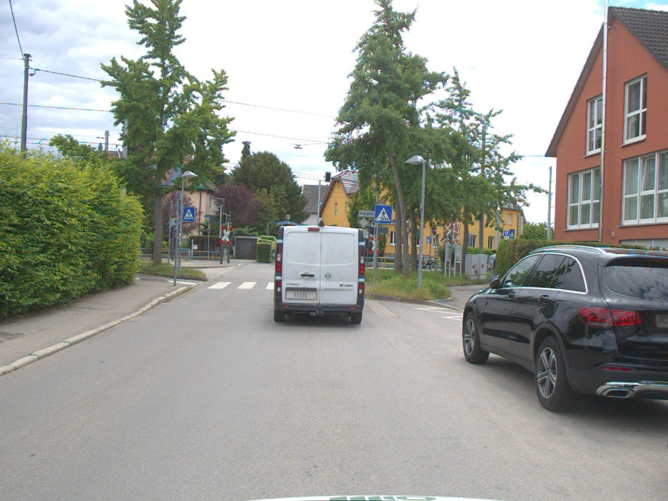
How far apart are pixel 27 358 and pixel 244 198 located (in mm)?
67254

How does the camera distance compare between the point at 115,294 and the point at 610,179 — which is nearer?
the point at 115,294

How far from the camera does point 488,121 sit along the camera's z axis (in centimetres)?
4011

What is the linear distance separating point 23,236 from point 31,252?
1.16ft

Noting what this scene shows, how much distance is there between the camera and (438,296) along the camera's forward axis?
20.2 meters

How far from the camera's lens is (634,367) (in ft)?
19.5

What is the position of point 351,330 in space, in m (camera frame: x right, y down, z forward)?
(0.34, 1.46, 12.87)

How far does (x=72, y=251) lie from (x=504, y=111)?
30271 millimetres

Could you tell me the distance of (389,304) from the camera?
19.1 metres

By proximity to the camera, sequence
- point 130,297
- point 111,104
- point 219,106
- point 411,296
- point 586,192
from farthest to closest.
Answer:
point 219,106, point 111,104, point 586,192, point 411,296, point 130,297

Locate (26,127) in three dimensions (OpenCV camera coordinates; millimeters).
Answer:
(-12755, -4873, 28256)

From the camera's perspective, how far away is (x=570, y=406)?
6.64 metres

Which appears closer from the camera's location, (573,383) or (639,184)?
(573,383)

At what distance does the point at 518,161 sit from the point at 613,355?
117ft

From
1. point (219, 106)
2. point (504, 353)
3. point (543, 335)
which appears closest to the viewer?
point (543, 335)

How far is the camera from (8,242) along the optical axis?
11909 millimetres

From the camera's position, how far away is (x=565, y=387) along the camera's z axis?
6.58 metres

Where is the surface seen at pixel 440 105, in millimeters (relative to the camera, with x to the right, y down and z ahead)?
(5806, -7537, 36601)

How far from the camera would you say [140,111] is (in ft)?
99.2

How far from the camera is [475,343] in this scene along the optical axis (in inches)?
381

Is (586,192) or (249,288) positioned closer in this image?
(249,288)

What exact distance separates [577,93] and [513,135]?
11570 mm

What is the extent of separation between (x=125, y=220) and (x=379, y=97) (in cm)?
883
